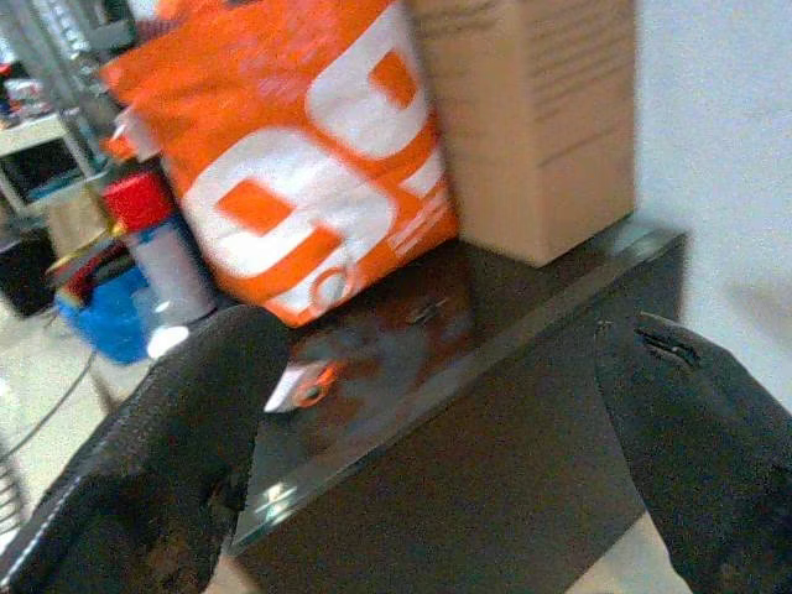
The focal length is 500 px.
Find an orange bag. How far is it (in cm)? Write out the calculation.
Location: (290, 118)
Endpoints: (182, 207), (420, 74)
Apparent span = √((420 - 182)² + (207 - 74)²) = 273 px
Physical span ≈ 28.8 cm
Distance from the camera = focal length · physical span / apparent span = 500 · 28.8 / 273 = 52.7 cm
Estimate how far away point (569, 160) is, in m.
0.515
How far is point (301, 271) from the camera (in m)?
0.541
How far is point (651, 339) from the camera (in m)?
0.083
